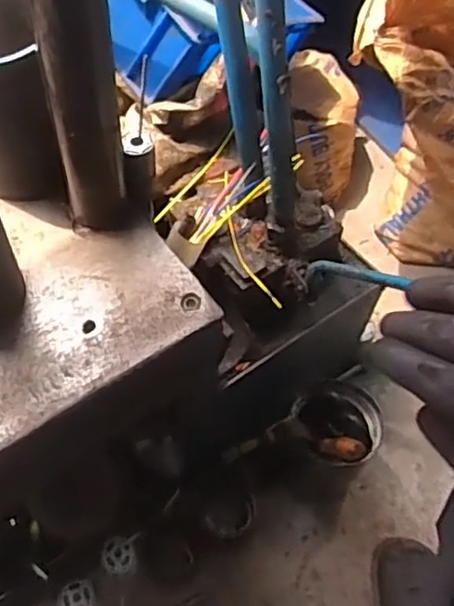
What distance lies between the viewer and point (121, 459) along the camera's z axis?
847 mm

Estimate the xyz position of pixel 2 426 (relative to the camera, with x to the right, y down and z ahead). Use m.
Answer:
(-0.201, 0.109, 0.545)

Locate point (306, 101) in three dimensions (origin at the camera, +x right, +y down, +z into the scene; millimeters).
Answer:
(137, -361, 1141)

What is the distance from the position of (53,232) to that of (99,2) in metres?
0.257

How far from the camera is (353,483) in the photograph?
99.5 centimetres

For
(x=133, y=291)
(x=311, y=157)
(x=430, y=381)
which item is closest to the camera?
(x=430, y=381)

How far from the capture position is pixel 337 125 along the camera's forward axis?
116.8cm

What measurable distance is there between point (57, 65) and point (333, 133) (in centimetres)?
77.1

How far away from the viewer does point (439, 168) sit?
963mm

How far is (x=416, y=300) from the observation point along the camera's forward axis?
0.368 m

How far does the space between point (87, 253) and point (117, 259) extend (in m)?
0.034

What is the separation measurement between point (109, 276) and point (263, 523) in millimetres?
481

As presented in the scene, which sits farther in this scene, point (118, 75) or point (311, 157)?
point (311, 157)

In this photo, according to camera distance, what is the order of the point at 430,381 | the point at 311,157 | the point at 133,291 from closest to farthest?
1. the point at 430,381
2. the point at 133,291
3. the point at 311,157

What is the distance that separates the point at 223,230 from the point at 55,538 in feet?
1.578

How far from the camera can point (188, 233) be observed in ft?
2.493

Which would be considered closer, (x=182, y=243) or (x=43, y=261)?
(x=43, y=261)

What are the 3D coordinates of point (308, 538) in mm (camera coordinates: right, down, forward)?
(110, 334, 941)

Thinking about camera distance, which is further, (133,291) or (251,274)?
(251,274)

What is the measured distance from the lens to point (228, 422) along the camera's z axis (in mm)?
909

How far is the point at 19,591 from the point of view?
0.864 meters

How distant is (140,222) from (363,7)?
499mm

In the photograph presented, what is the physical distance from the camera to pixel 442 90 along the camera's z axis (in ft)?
2.976
